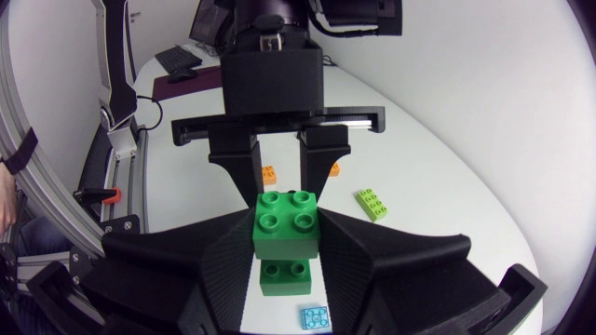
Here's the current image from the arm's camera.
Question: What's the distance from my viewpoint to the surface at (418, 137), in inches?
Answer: 23.9 inches

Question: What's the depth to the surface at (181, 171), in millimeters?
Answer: 393 millimeters

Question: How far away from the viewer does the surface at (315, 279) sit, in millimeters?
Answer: 272 millimeters

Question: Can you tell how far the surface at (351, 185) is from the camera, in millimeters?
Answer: 421 millimeters

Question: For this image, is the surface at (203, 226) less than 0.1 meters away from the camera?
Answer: Yes

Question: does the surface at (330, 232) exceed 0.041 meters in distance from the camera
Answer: Yes

